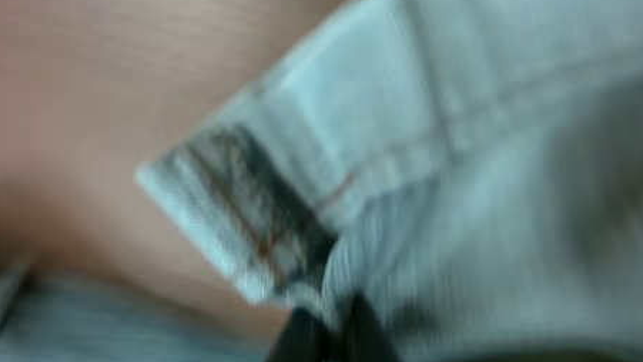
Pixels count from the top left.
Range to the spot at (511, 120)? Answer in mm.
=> Looks like 118 millimetres.
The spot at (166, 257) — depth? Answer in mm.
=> It's 125 millimetres away.
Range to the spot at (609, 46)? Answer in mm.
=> About 112 millimetres from the camera.
